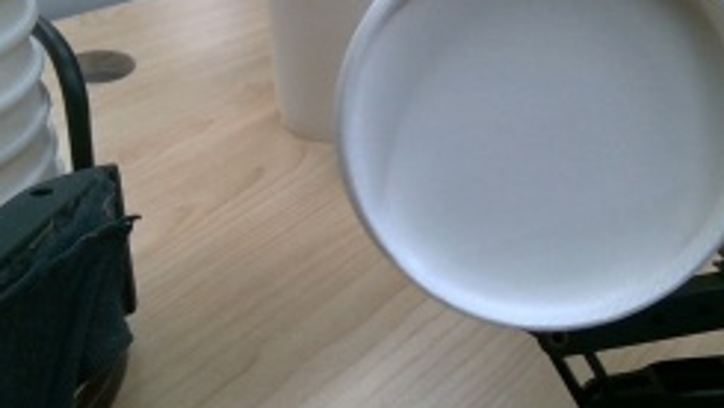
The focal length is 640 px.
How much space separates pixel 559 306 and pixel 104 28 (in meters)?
0.47

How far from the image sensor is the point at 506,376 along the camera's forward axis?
0.866 feet

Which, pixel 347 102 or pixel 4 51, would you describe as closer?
pixel 347 102

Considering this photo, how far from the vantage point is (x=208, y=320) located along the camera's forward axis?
275mm

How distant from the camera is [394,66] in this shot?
0.319ft

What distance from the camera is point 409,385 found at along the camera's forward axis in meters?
0.26

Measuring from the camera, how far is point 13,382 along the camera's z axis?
6.7 cm

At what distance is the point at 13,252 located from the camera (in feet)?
0.23

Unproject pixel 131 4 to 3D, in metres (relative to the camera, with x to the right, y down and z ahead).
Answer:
(-0.189, -0.164, 0.525)

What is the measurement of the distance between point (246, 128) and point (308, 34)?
8.1 centimetres

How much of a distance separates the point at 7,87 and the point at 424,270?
125 mm

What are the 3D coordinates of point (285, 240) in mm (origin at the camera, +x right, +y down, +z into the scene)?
(-37, 18, 316)

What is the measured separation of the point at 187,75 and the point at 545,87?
1.235 ft

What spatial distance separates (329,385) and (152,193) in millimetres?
148

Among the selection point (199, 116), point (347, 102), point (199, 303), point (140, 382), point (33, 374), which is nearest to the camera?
point (33, 374)

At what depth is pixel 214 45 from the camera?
47.7 cm

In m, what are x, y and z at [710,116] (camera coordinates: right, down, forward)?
(0.053, -0.013, 0.095)

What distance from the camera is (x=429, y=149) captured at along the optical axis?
10.1cm

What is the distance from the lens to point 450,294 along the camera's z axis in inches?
3.87

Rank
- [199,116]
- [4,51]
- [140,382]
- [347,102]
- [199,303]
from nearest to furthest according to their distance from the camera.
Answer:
1. [347,102]
2. [4,51]
3. [140,382]
4. [199,303]
5. [199,116]

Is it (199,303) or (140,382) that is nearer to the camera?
(140,382)

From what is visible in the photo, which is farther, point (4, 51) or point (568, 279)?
point (4, 51)

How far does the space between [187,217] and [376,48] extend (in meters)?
0.25
